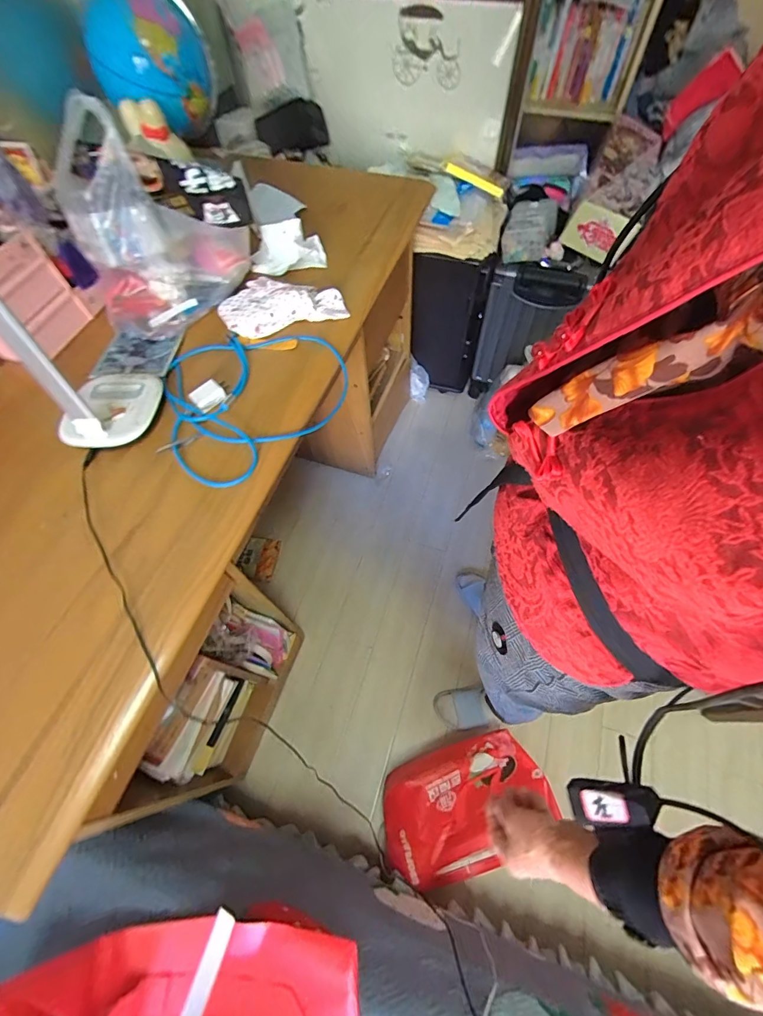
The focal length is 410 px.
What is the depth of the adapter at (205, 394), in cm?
66.2
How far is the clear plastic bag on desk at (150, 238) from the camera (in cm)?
64.0
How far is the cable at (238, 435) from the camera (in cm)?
68.3
